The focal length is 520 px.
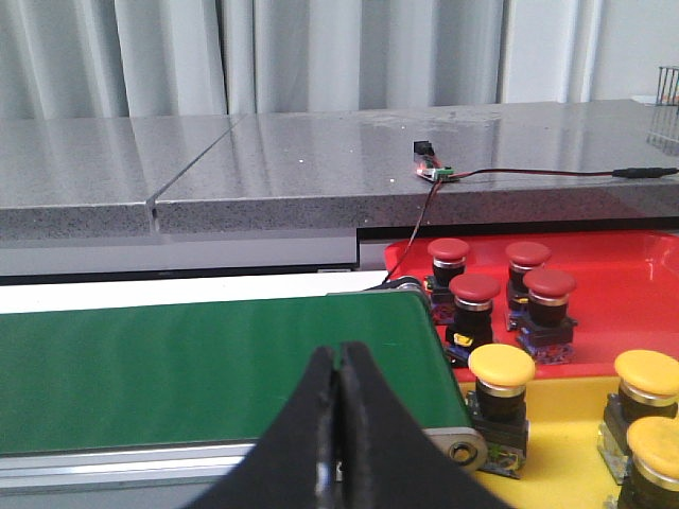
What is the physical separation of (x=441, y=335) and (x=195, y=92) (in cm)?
90.6

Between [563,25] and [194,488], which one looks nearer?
[194,488]

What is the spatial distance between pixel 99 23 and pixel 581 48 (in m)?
1.03

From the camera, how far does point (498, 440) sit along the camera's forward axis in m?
0.32

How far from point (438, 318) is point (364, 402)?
412mm

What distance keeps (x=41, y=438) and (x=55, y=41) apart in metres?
1.11

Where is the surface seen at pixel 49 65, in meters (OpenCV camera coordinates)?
(-0.629, -0.389, 1.156)

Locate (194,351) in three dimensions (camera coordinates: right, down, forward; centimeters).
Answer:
(-9.4, 7.3, 35.0)

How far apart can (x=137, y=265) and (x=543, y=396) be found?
46.0 centimetres

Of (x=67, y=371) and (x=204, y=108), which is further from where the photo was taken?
(x=204, y=108)

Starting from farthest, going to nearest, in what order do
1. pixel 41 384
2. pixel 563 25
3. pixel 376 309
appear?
1. pixel 563 25
2. pixel 376 309
3. pixel 41 384

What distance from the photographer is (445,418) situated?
280 mm

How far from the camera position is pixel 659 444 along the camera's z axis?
9.90 inches

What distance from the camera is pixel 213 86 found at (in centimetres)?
115.6

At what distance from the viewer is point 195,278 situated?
62.2cm

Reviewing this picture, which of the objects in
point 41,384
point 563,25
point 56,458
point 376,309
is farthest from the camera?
point 563,25

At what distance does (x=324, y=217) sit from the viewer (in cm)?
57.4

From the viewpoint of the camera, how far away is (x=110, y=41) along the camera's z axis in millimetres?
1145

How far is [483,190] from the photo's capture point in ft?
1.84

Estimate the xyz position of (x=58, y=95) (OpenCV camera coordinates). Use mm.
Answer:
(-624, -330, 1186)

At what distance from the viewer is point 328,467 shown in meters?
0.07

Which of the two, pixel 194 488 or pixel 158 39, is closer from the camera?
pixel 194 488

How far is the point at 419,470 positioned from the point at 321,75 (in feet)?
3.96
